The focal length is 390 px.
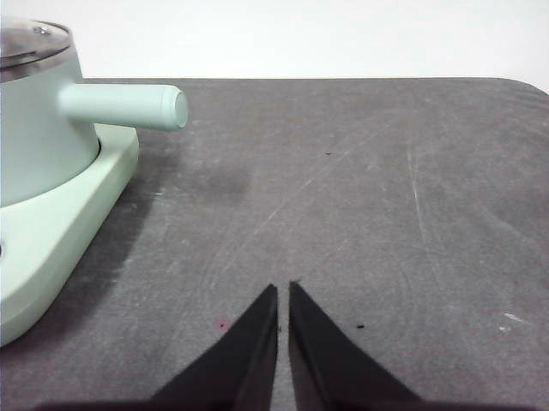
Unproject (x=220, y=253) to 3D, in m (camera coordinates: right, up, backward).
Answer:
(-0.048, -0.040, -0.306)

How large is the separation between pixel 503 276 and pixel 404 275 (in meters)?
0.07

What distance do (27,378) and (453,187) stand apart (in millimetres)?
379

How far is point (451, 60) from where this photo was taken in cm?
66.5

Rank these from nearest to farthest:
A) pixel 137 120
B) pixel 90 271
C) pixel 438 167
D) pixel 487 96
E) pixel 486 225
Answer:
pixel 137 120, pixel 90 271, pixel 486 225, pixel 438 167, pixel 487 96

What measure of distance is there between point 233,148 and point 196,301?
23.4 centimetres

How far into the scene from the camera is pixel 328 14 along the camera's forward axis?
0.63m

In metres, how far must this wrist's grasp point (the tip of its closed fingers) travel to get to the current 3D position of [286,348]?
0.13

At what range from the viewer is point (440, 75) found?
0.68 metres

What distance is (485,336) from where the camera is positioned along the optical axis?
0.24 metres

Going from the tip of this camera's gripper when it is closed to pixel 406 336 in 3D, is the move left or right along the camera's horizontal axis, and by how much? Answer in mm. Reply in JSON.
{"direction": "right", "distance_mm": 77}

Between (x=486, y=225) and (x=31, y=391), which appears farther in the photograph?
(x=486, y=225)

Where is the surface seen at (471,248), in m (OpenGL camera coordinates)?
(0.153, -0.036, -0.313)

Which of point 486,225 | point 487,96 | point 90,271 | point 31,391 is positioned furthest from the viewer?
point 487,96

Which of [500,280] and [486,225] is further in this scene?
[486,225]

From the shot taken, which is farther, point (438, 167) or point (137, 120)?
point (438, 167)

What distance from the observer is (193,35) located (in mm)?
647

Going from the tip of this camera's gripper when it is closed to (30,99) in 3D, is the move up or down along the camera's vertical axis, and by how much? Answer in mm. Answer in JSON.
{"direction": "up", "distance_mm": 97}

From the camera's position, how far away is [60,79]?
0.869 feet

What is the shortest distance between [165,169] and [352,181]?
199 millimetres

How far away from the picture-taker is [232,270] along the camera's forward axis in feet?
0.95

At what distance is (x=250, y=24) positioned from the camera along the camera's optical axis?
638 mm

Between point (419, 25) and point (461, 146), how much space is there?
282 mm

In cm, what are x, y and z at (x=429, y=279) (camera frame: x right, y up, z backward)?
(10.8, -5.5, -28.4)

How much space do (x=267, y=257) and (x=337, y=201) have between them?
101 mm

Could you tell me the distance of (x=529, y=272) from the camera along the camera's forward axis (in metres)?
0.29

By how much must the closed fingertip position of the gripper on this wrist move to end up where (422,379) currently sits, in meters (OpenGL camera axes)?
(0.079, -0.070, -0.097)
